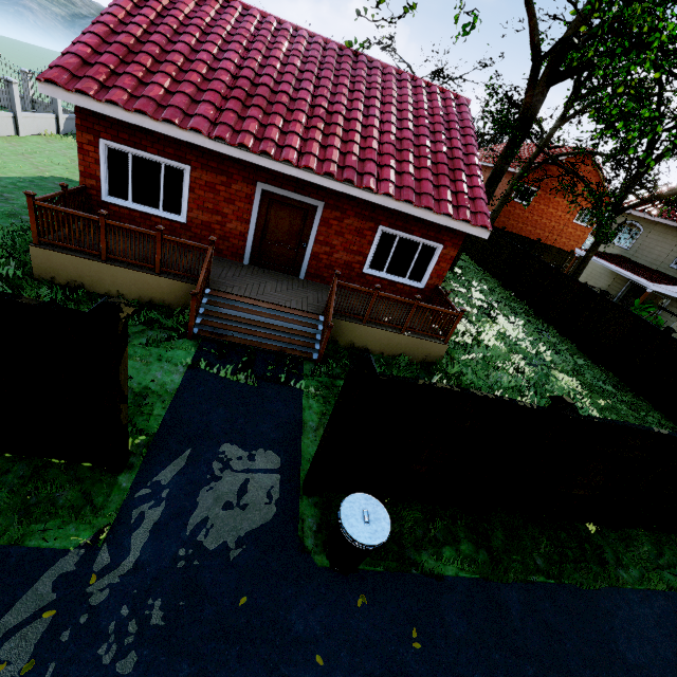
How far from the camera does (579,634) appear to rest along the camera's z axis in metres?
4.72

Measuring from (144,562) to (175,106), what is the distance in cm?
854

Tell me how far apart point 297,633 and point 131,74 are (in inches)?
418

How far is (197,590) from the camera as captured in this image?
3.83 m

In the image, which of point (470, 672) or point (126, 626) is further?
point (470, 672)

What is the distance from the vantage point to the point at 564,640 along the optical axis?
181 inches

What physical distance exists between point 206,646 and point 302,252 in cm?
837

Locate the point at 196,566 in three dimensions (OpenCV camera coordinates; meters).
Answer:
(-1.69, 2.71, 4.02)

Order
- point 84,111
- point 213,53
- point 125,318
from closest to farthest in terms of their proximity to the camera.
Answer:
point 125,318 → point 84,111 → point 213,53

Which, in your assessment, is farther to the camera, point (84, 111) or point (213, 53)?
point (213, 53)

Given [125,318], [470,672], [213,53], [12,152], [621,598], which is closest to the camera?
[125,318]

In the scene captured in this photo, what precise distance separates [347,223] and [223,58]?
204 inches

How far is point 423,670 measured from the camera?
152 inches

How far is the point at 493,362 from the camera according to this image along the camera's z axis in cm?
1112

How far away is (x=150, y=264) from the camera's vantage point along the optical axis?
7.57 m

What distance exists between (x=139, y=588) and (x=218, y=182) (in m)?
8.27

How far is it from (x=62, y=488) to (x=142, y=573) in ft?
4.99

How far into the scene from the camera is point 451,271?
1978cm

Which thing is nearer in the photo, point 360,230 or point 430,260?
point 360,230

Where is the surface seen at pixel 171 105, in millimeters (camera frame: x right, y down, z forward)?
(-3643, -5101, 7402)

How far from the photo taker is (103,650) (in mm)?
3236

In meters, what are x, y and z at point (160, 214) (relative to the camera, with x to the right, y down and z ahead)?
(-4.63, -3.23, 8.80)

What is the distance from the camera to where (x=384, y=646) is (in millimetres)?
3928
